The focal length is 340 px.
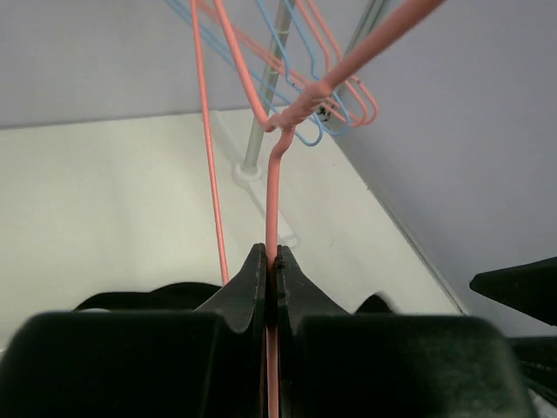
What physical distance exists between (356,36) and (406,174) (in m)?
0.353

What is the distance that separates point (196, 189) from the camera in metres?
0.656

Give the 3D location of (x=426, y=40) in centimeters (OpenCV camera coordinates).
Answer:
(29.9, -35.1, 68.7)

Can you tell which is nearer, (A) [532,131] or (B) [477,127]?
(A) [532,131]

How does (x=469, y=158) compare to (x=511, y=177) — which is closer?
(x=511, y=177)

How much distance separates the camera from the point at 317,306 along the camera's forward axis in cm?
8.4

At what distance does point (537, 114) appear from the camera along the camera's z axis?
551mm

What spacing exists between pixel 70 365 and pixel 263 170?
2.318 feet

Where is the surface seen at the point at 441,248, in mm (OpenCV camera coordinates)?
(363, 82, 756)

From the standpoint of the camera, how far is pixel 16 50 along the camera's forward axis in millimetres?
528

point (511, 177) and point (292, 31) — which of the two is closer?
point (511, 177)

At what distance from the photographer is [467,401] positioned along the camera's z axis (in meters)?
0.030

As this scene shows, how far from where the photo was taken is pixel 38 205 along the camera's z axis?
545mm

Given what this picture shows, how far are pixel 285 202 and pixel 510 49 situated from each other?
0.475 m

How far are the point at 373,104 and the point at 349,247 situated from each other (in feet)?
1.212

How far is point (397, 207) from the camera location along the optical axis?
0.828 m

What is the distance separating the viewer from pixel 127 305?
47.7 centimetres
